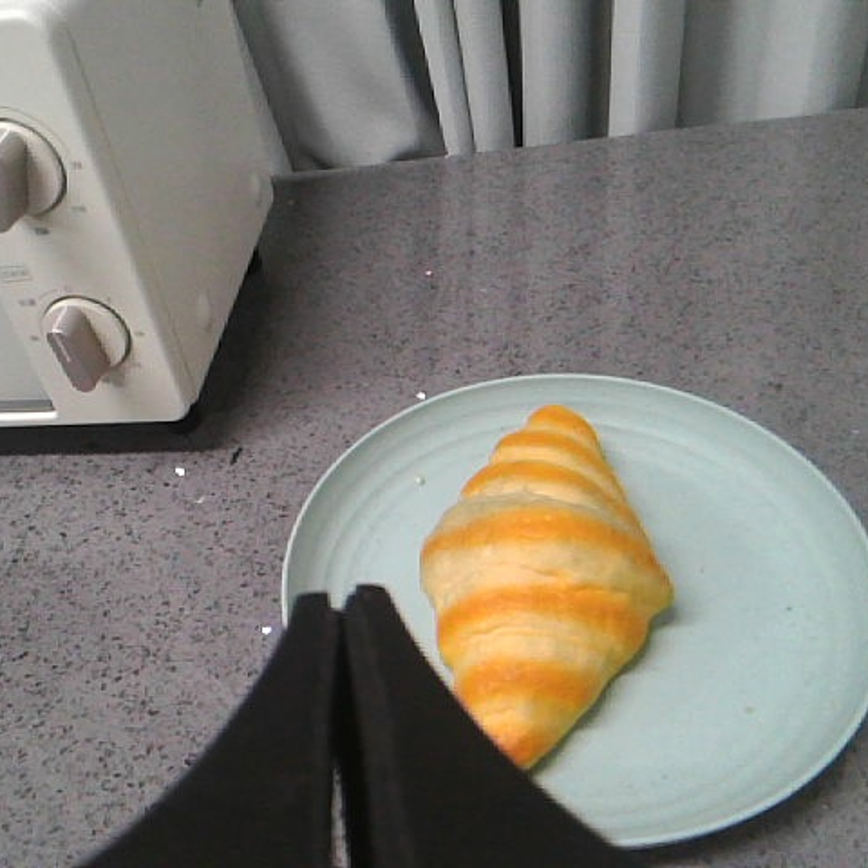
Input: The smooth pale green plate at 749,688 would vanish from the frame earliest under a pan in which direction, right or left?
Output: Left
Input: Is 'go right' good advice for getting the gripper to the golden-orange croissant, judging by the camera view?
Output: Yes
